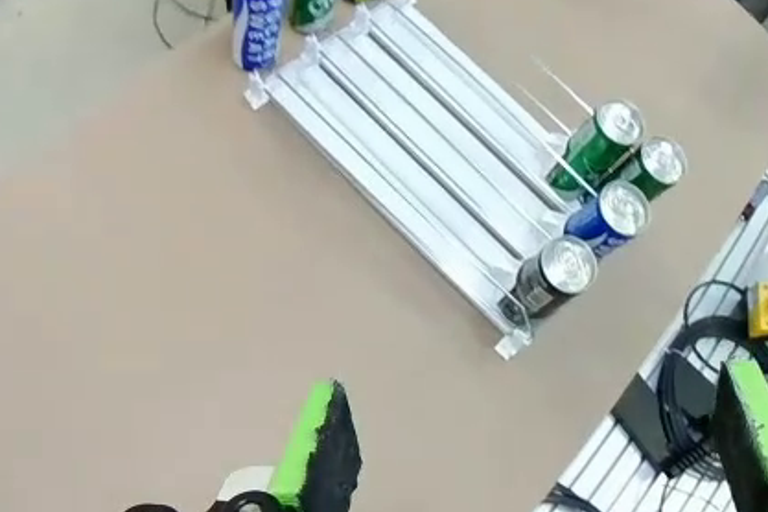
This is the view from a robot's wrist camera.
Turning the picture 90 degrees clockwise into portrait, which half would hold the Pepsi can at 614,220, the bottom or top?
bottom
Suppose the Pepsi can at 614,220 gets flicked horizontally so it crosses the whole picture before leaving. Does it go right or left?
left
Between saying the green can at 654,166 is on the photo's right and saying it is on the photo's left, which is accurate, the second or the first?
the first
